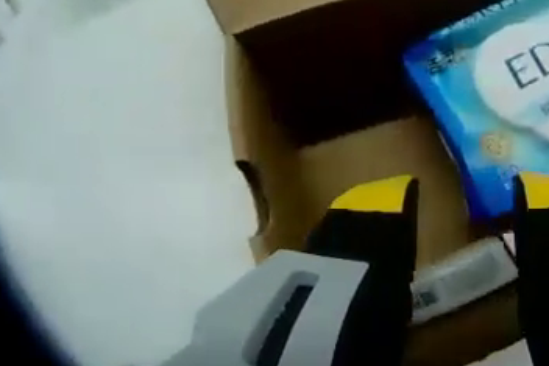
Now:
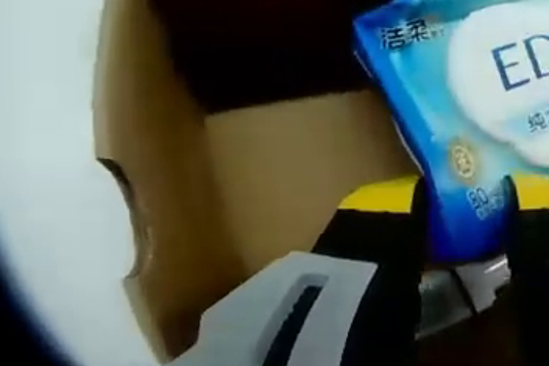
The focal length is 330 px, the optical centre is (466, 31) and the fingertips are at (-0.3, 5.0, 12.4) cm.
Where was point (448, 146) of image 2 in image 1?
[480, 137]
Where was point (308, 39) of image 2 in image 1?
[373, 77]
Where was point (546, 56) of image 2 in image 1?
out of view
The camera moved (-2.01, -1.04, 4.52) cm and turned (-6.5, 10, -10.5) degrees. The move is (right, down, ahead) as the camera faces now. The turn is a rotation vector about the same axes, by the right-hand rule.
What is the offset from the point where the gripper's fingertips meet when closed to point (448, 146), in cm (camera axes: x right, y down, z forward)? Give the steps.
In image 1: (480, 137)
Lens distortion: small
Without the rotation = (480, 137) rotated by (6.5, -10, 10.5) degrees = (407, 94)
Disparity in y = 94 - 146 = -52 px
Pixels from centre = 94 - 31 = 63 px
Depth = (focal length * move down - pixels from centre * move ahead) / disparity = (330 * (-1.04) - 63 * 4.52) / (-52) = (-343.2 - 284.76) / (-52) = -627.96 / (-52) = 12.1 cm
Right of the camera ~ -0.7 cm
Down from the camera ~ 4.4 cm
Offset = (right, down, depth) - fingertips = (-0.7, 4.4, 12.1) - (-0.3, 5.0, 12.4) = (-0.4, -0.6, -0.3) cm
Between the fingers? yes
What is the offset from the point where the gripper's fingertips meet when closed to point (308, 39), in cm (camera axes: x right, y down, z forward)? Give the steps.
In image 1: (373, 77)
Lens distortion: large, but it has little effect on this depth
Without the rotation = (373, 77) rotated by (6.5, -10, 10.5) degrees = (304, 17)
Disparity in y = 17 - 39 = -22 px
Pixels from centre = 17 - 31 = -14 px
Depth = (focal length * move down - pixels from centre * move ahead) / disparity = (330 * (-1.04) - (-14) * 4.52) / (-22) = (-343.2 - (-63.28)) / (-22) = -279.92 / (-22) = 12.7 cm
Right of the camera ~ -6.6 cm
Down from the camera ~ 0.3 cm
Offset = (right, down, depth) - fingertips = (-6.6, 0.3, 12.7) - (-0.3, 5.0, 12.4) = (-6.3, -4.7, 0.3) cm
Between the fingers? no
